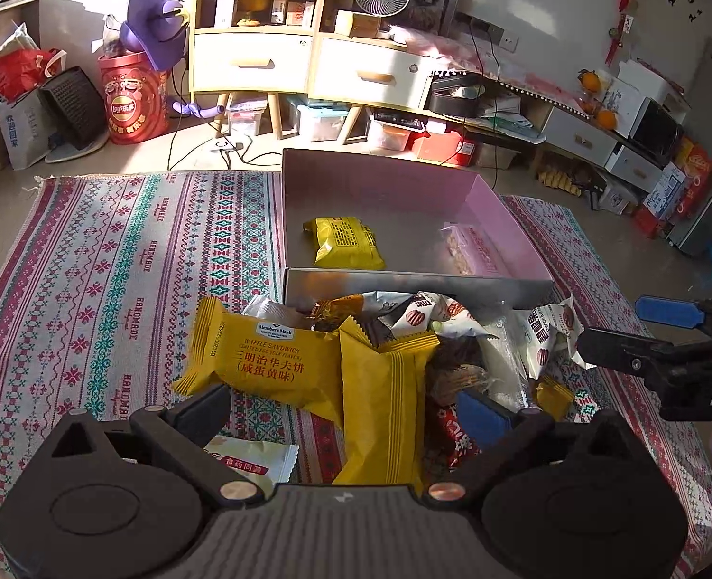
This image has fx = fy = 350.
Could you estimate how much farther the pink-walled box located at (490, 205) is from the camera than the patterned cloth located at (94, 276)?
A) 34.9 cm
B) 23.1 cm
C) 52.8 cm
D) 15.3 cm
D)
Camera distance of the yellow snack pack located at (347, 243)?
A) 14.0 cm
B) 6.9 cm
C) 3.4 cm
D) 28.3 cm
D)
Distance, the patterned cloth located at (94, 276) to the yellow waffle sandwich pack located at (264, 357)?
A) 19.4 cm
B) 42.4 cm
A)
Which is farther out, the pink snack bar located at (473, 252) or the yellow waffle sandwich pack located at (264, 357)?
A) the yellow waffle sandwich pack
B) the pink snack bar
B)
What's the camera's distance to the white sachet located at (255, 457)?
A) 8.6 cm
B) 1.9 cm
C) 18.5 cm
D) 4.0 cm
C)
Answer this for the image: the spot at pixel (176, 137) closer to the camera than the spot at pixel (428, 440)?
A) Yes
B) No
B)
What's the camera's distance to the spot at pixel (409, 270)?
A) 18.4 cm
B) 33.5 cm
B)
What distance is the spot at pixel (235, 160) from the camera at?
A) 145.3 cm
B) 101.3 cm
B)
